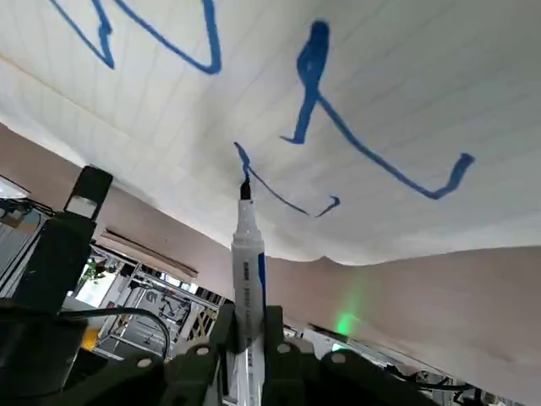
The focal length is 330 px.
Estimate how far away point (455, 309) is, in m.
0.219
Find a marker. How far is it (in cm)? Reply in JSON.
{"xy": [247, 247], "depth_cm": 13.2}
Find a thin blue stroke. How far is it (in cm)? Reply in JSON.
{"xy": [310, 61], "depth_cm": 7.2}
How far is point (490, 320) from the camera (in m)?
0.208
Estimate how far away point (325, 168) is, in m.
0.110
